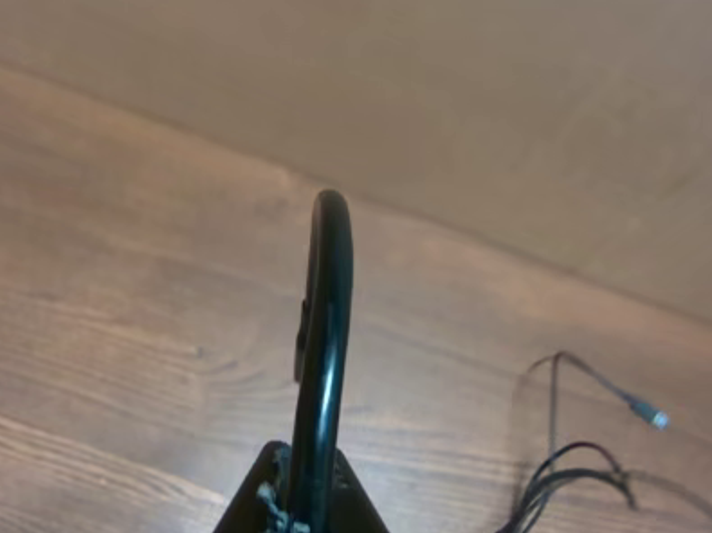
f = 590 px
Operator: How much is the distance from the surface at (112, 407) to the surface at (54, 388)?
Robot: Just about 5.6 cm.
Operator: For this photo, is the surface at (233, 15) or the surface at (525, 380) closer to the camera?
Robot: That's the surface at (233, 15).
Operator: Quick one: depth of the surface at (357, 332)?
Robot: 63.7 cm or so.
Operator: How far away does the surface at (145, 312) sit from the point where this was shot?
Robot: That's 57.7 cm.
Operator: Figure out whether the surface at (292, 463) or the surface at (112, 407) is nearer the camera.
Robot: I'd say the surface at (292, 463).
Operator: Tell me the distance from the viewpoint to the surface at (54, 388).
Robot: That's 51.7 cm.
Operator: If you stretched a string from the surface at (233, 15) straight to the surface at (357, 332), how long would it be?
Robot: The distance is about 34.6 cm.
